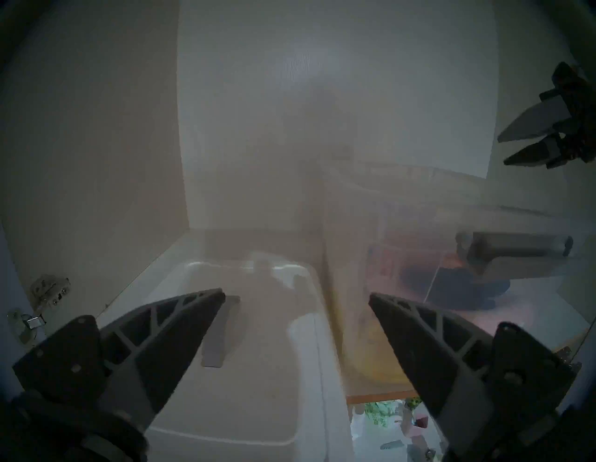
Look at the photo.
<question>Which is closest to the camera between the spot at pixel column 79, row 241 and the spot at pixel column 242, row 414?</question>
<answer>The spot at pixel column 242, row 414.</answer>
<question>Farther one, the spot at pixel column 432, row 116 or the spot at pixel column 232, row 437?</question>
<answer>The spot at pixel column 432, row 116.</answer>
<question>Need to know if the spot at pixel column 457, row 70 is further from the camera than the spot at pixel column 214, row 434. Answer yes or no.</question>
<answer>Yes.</answer>
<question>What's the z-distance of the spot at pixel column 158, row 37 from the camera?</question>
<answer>41.0 centimeters.</answer>
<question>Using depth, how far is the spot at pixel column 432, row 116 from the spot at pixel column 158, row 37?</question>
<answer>74.1 centimeters.</answer>
